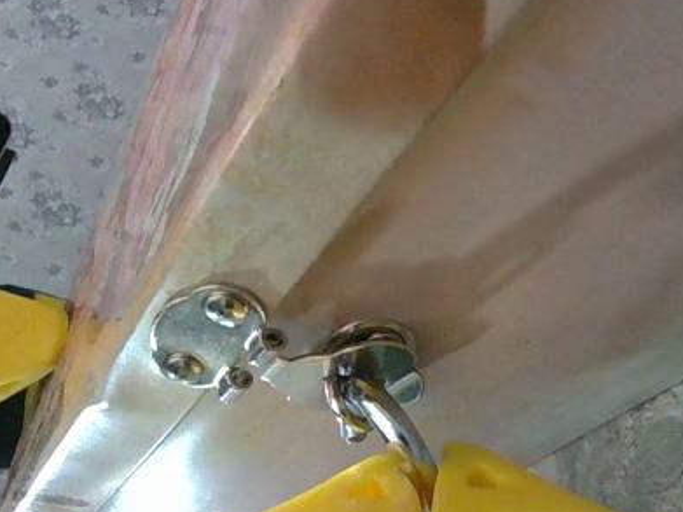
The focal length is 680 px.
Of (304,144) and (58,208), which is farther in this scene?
(58,208)

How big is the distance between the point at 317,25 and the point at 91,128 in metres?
0.714

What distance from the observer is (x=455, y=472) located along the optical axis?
0.083 m

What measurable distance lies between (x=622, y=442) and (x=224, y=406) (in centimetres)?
6.9

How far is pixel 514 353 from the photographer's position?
98mm

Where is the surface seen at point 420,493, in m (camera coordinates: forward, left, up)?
(0.079, -0.009, -0.027)

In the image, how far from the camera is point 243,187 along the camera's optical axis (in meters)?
0.070

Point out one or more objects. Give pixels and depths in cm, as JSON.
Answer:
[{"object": "hasp plate", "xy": [213, 329], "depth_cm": 8.8}, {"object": "box", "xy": [678, 123], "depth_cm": 6.4}, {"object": "padlock", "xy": [376, 416], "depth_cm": 8.7}]

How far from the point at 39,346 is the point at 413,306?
0.122 metres

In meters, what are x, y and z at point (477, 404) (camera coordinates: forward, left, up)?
(0.111, -0.022, -0.024)

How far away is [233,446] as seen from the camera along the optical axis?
12.2 centimetres

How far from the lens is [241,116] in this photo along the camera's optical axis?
65mm

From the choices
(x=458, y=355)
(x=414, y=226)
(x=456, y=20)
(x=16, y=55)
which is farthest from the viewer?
(x=16, y=55)

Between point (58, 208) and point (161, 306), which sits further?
point (58, 208)

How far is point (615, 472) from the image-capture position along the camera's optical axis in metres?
0.118

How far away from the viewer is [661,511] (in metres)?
0.107

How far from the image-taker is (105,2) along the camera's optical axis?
70.8 centimetres
